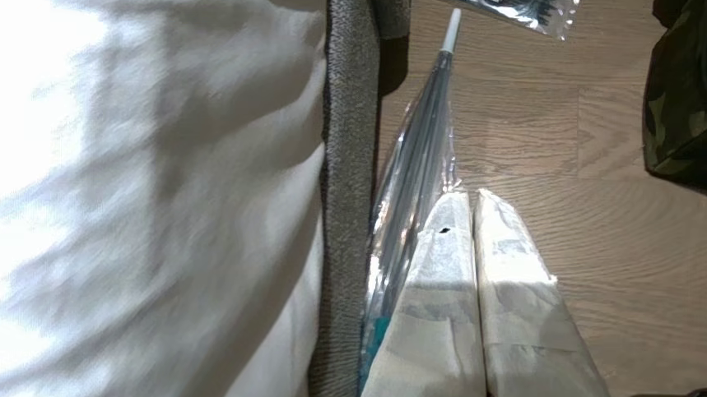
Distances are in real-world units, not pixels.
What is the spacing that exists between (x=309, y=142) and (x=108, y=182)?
7.17 inches

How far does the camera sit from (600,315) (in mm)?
622

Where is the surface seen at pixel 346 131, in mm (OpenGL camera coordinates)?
(-4, 53, -440)

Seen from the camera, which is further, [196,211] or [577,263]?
[577,263]

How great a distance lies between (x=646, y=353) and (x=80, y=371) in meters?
0.64

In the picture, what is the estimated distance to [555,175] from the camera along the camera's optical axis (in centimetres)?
67.2

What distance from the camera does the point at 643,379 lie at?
59.8cm

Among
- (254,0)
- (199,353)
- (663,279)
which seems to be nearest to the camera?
(199,353)

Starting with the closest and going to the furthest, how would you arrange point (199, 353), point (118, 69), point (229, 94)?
point (118, 69)
point (199, 353)
point (229, 94)

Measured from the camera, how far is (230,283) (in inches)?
9.03

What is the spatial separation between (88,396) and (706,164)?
644mm

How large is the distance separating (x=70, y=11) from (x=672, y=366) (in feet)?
2.25

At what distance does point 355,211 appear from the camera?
49.1 centimetres

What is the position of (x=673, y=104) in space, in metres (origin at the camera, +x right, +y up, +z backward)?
(0.373, 0.111, -0.586)

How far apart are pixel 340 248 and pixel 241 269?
188 mm

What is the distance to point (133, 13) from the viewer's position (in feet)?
0.58

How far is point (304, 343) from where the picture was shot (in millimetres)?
309

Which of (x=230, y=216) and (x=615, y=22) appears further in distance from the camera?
(x=615, y=22)

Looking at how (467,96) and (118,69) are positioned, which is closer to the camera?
(118,69)

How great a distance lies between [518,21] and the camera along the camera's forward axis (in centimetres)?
72.8

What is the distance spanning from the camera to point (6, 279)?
146mm

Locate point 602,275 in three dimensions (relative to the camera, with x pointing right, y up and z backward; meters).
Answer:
(0.314, -0.097, -0.633)

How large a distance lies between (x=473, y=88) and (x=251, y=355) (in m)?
0.56
